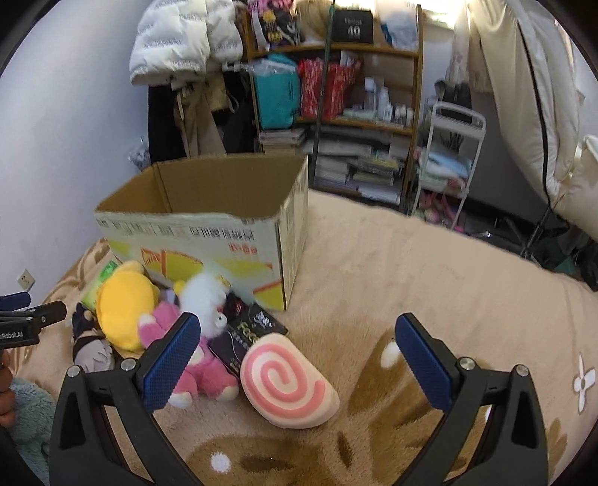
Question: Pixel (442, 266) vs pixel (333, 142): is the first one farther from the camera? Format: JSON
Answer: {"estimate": false}

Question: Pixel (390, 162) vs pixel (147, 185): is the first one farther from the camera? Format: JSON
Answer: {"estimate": true}

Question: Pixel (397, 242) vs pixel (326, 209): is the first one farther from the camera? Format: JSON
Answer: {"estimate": false}

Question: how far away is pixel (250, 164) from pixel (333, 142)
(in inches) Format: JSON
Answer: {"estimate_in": 30.2}

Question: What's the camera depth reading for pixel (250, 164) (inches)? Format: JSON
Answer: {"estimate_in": 11.0}

